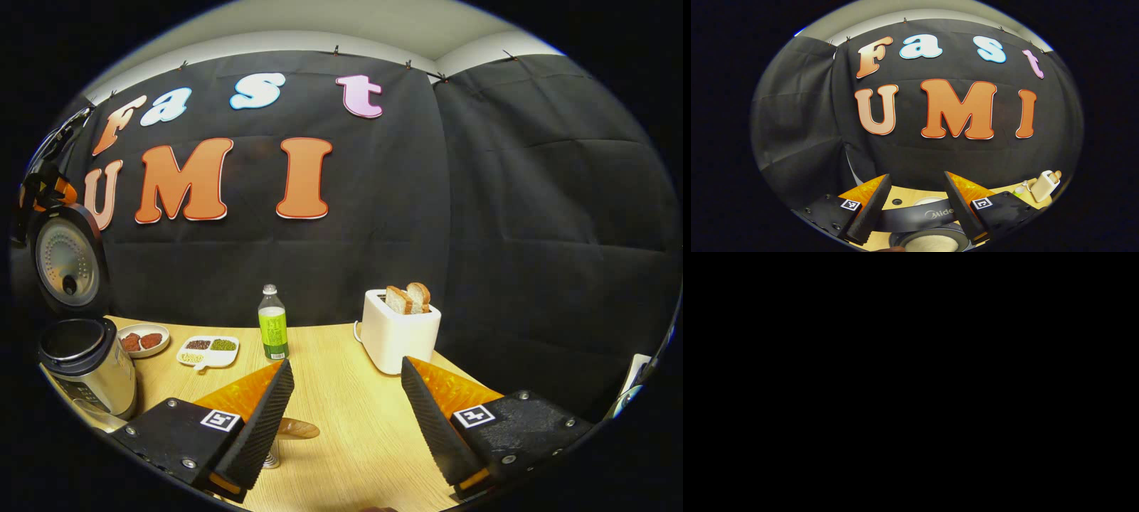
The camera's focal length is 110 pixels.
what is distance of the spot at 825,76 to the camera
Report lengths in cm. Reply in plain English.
The spot at 825,76 appears at a camera distance of 57.6 cm.
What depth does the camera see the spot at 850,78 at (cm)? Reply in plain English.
The photo places the spot at 850,78 at a depth of 63.5 cm.
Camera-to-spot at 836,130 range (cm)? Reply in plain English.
The estimated depth of the spot at 836,130 from the camera is 69.4 cm.
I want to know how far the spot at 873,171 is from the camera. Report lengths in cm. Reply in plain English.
The depth of the spot at 873,171 is 84.5 cm.
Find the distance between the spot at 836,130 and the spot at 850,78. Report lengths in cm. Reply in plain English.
Between the spot at 836,130 and the spot at 850,78, the distance is 45.3 cm.
